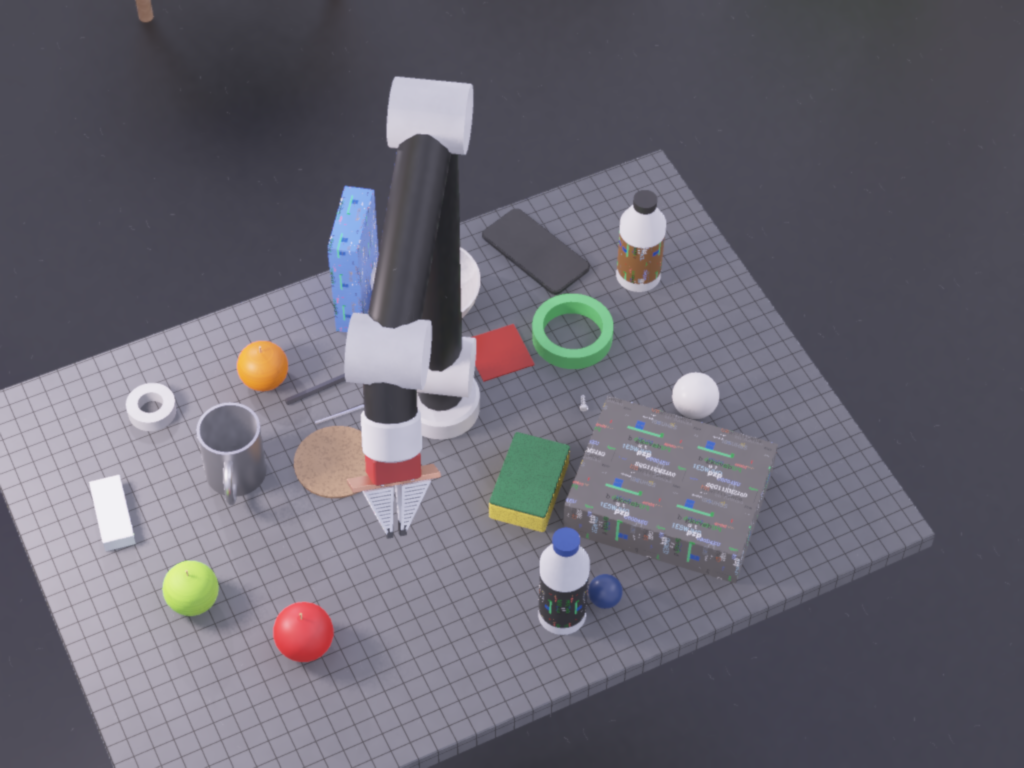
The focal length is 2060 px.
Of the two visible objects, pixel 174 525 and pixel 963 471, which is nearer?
pixel 174 525

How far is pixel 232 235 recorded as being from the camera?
372.3 centimetres

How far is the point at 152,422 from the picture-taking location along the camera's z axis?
2.507 meters

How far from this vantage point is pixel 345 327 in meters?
2.604

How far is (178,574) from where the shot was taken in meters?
2.337

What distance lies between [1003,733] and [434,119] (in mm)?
1578

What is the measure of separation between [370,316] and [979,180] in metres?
2.015

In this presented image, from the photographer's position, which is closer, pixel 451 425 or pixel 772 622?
pixel 451 425

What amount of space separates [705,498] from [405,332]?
495mm

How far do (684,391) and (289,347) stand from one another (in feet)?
1.650

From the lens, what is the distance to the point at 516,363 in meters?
2.583

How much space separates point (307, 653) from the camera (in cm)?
229.8

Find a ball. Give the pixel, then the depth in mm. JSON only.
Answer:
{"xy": [605, 591], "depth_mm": 2351}

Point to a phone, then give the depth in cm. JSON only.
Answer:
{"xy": [536, 251], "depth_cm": 268.3}

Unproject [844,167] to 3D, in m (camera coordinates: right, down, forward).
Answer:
(0.619, -0.403, 3.831)

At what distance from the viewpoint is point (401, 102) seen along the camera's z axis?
2081mm

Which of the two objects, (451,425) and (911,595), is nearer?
(451,425)

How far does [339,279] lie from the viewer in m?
2.526

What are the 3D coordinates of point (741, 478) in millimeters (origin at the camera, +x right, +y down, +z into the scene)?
(269, 111, 2415)
